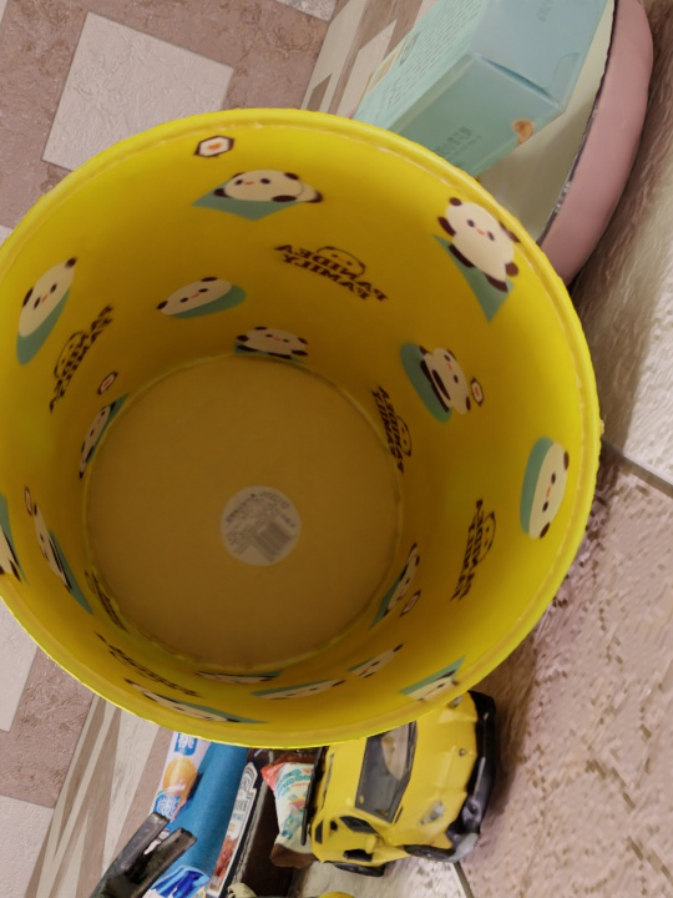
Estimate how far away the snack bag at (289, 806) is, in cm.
57.6
